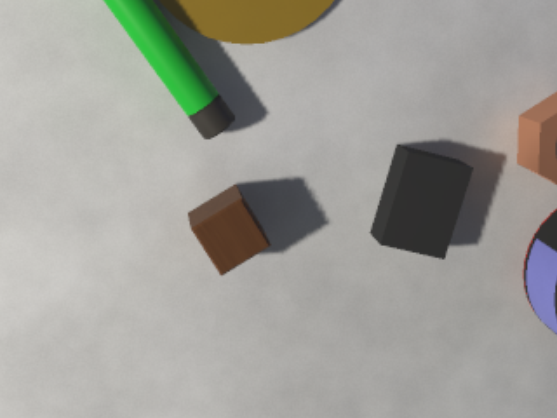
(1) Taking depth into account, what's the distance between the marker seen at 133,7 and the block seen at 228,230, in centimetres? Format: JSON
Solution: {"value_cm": 9.9}
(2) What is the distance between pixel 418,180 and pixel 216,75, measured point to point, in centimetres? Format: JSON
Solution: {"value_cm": 9.8}
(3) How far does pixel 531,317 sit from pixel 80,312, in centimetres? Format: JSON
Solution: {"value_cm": 21.2}
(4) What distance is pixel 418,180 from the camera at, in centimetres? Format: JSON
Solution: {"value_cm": 34.7}
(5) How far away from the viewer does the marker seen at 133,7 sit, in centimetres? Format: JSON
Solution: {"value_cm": 30.6}
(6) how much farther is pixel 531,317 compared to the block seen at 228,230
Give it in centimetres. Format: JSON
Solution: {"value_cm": 6.3}
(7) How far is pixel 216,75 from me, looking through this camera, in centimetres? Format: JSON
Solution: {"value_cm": 33.6}
